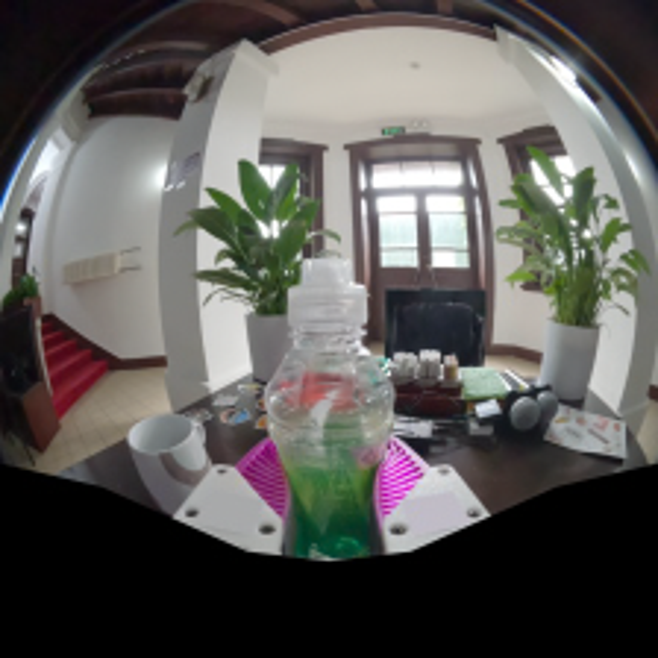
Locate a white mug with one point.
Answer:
(168, 447)

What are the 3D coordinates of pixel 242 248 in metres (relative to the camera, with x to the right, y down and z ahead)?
(-0.182, -0.163, 0.490)

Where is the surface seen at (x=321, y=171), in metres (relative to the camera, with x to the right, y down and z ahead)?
(-0.126, -2.174, 3.112)

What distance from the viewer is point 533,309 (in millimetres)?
2348

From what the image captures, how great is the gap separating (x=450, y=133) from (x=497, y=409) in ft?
12.097

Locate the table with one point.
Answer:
[118, 486]

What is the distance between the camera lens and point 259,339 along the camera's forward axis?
1.831 ft

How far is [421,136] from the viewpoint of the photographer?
250.8 cm

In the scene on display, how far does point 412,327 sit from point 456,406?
561mm

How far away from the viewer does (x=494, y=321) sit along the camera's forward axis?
2763 mm

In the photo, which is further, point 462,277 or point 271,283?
point 462,277

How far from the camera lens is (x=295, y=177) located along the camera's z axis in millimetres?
464

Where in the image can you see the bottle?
(333, 427)

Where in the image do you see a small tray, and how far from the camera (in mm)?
[430, 374], 446 mm

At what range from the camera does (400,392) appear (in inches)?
17.18

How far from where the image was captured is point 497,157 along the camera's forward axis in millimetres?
2184

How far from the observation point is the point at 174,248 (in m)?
1.122

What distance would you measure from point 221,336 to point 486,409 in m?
1.235

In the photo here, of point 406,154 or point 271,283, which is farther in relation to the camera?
point 406,154

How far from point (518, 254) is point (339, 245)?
7.717 feet
